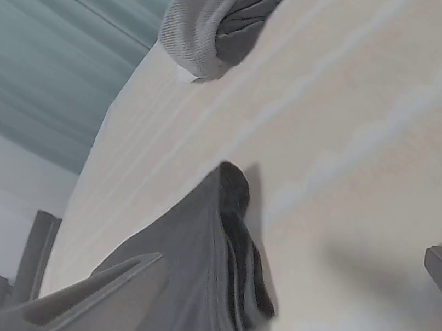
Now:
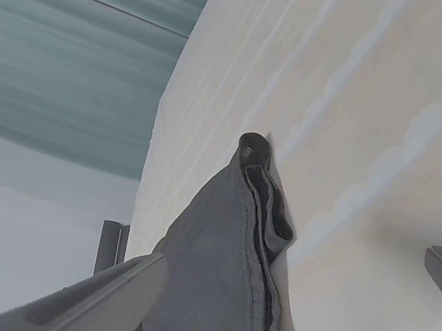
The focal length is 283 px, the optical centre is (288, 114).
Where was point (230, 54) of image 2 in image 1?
[151, 131]
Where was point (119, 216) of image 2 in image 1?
[52, 208]
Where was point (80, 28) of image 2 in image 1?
[44, 15]
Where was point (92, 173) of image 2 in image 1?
[33, 158]
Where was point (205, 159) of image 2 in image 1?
[109, 234]
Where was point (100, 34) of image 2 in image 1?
[62, 26]
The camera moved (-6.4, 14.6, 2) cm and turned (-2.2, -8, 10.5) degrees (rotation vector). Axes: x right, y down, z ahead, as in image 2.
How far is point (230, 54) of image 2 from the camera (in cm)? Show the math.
In image 1: (151, 131)
Lens distortion: too large to triangulate
Depth ≈ 46.0 cm
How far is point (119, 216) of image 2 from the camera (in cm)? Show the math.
In image 1: (52, 208)
Lens distortion: too large to triangulate
Depth ≈ 218.4 cm
